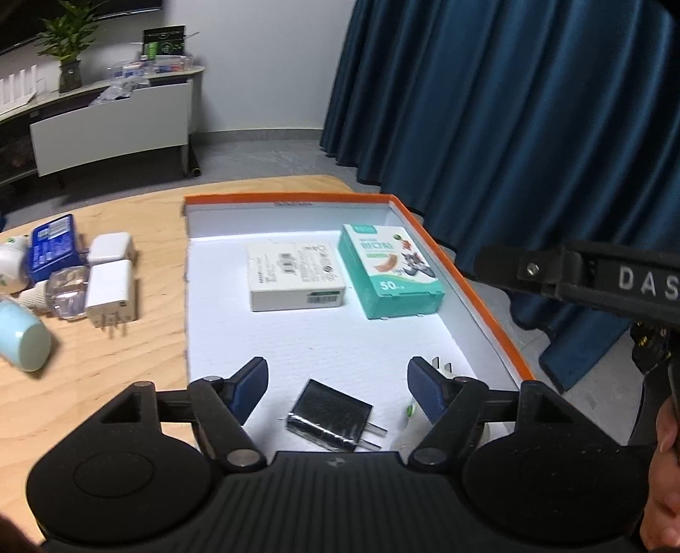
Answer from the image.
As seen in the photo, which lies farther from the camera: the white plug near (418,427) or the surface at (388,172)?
The surface at (388,172)

